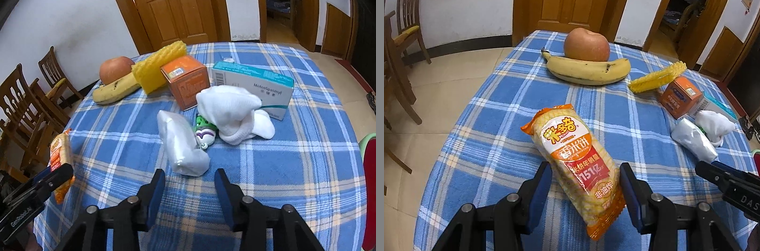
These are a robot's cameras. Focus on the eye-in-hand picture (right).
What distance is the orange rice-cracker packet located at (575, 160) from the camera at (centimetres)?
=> 10.6
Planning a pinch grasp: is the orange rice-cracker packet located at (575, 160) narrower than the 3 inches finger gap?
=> Yes
